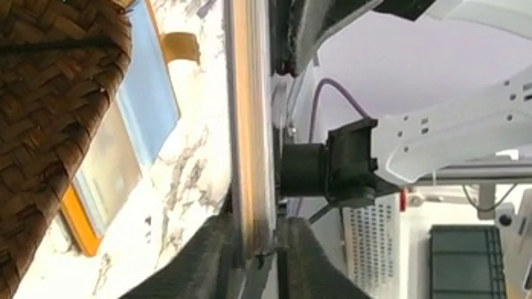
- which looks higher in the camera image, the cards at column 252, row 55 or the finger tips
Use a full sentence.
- In the camera image, the cards at column 252, row 55 appears higher than the finger tips.
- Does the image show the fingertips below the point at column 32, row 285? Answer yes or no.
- No.
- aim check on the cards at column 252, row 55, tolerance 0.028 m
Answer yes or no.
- no
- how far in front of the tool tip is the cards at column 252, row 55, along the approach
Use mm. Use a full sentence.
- Along the tool axis, the cards at column 252, row 55 sits beyond the tool tip by 8 mm.
